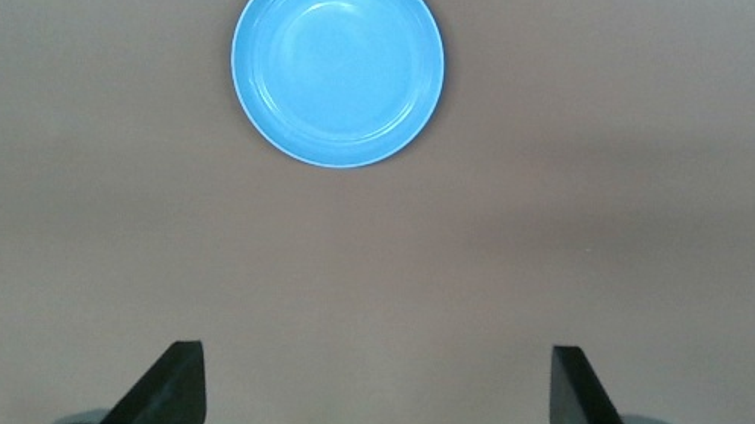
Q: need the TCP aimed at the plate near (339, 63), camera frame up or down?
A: up
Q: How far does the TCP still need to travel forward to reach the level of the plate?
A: 41.9cm
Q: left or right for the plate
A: left
